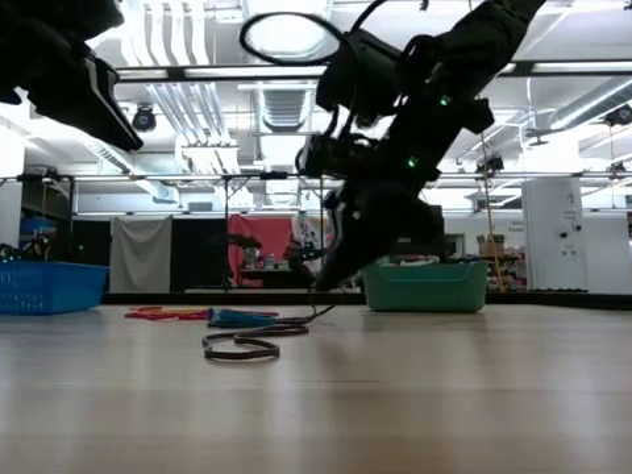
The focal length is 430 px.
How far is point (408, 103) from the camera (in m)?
0.38
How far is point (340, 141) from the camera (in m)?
0.35
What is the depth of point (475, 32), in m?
0.36
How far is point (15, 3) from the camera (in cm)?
34.6
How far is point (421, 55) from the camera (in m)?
0.37
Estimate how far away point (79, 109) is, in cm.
36.6
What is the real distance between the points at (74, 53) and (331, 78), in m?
0.23
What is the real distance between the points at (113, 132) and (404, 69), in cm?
26.2
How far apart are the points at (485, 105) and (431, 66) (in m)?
0.06
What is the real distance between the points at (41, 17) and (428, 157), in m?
0.34
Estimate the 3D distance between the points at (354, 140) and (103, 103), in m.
0.21
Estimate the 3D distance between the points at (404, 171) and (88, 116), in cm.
27.5
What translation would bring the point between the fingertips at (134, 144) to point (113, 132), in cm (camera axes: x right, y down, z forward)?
-1.2, -0.5, -2.3
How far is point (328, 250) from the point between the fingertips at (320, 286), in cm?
3.4
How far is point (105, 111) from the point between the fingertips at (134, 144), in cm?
4.1
